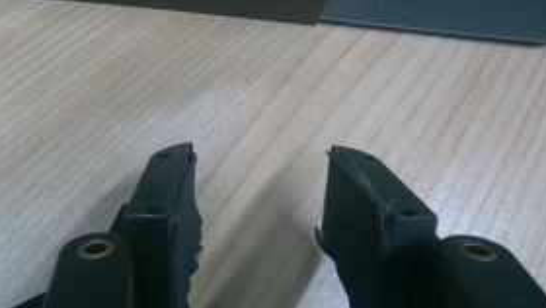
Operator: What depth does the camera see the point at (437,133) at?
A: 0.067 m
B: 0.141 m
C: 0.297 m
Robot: B
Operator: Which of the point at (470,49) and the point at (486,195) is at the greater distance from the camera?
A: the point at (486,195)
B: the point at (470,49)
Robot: B
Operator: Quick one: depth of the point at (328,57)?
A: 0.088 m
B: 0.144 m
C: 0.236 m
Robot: B
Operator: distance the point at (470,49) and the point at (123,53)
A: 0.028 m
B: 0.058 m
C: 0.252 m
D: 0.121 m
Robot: D
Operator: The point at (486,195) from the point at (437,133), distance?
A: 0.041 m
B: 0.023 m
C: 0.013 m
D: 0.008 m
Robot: B
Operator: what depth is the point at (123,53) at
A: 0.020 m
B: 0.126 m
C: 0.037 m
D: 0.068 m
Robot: B
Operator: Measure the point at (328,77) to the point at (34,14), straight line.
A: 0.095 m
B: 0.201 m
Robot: A
